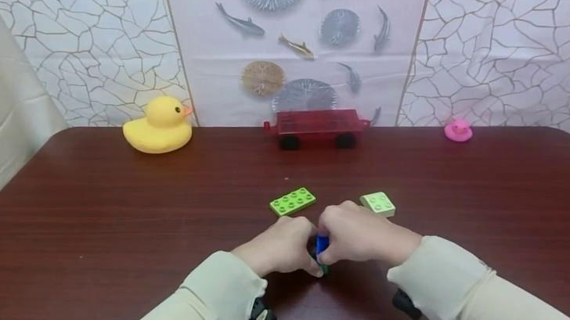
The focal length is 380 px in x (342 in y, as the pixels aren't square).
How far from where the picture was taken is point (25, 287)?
0.480 m

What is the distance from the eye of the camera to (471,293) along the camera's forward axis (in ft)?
1.057

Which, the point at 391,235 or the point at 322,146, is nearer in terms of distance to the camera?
the point at 391,235

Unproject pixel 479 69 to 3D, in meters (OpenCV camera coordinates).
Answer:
(0.331, -0.171, 0.637)

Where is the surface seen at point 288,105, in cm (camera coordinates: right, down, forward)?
(0.6, -11.4, 70.7)

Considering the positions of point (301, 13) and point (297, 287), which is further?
point (301, 13)

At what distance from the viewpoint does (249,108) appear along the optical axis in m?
0.725

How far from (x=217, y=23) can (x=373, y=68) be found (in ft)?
0.900

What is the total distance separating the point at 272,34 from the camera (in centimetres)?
59.2

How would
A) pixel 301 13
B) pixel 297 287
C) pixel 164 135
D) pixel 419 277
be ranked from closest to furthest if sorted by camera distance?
pixel 419 277 < pixel 297 287 < pixel 301 13 < pixel 164 135

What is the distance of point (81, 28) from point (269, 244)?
19.73 inches

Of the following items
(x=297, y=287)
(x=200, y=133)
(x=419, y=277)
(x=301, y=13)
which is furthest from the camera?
(x=200, y=133)

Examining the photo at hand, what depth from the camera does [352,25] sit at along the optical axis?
579 mm

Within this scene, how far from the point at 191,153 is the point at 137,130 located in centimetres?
10.7

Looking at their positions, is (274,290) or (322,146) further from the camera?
(322,146)

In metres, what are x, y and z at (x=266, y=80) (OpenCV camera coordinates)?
(-0.032, -0.158, 0.667)

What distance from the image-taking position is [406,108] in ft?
2.339

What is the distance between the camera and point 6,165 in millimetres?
645

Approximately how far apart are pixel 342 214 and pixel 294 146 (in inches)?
11.84

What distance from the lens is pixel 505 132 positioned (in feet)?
2.357

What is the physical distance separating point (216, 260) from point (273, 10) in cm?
40.8

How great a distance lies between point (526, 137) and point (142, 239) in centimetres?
69.6

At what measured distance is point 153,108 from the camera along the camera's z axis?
66.2cm
